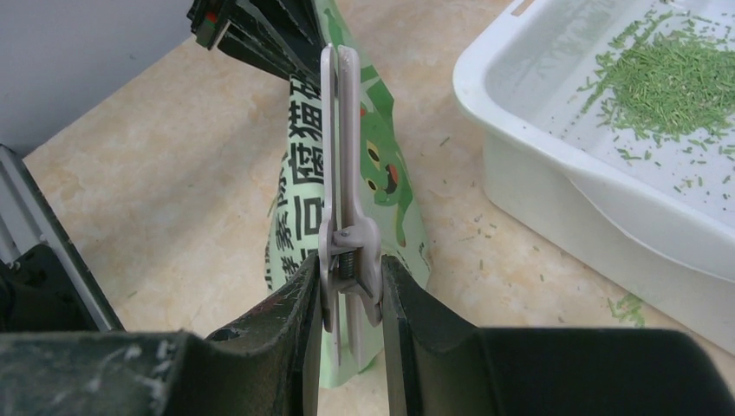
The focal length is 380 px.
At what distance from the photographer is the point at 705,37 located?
40.6 cm

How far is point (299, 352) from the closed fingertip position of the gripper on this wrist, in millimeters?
76

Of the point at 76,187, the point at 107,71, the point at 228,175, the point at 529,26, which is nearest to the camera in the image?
the point at 529,26

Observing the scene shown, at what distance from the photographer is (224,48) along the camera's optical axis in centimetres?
24.4

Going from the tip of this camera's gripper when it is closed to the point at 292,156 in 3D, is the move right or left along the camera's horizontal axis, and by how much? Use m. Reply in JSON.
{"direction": "left", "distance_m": 0.040}

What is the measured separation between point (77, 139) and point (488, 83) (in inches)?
20.89

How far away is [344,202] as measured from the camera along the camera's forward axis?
138mm

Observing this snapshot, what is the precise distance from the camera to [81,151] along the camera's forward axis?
0.486 m

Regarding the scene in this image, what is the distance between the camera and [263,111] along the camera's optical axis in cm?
46.5

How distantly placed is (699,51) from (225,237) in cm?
54.2

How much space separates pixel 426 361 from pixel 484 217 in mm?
315

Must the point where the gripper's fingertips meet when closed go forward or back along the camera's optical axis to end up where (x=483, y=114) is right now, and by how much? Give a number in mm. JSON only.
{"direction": "forward", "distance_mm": 79}

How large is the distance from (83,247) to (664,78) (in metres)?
0.652

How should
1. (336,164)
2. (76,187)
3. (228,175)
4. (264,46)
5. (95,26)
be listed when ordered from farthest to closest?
(95,26) → (76,187) → (228,175) → (264,46) → (336,164)

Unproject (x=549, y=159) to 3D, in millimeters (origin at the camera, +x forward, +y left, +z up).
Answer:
(211, -103, 29)

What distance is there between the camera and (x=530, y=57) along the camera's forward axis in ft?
0.957

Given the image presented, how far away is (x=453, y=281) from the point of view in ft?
1.094

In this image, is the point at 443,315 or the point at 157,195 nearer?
the point at 443,315

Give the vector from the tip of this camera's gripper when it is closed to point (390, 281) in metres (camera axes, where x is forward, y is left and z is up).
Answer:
(-0.036, -0.011, -0.001)

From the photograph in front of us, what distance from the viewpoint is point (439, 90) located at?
43.6 centimetres

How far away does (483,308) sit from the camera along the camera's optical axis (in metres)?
0.319

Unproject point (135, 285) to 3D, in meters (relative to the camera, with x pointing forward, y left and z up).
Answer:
(0.383, 0.239, -0.077)

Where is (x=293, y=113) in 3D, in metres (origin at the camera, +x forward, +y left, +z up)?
(0.229, 0.046, 0.059)

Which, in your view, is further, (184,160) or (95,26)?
(95,26)

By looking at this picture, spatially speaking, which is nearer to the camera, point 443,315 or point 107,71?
point 443,315

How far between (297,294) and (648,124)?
1.360 feet

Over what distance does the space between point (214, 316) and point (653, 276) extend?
358 millimetres
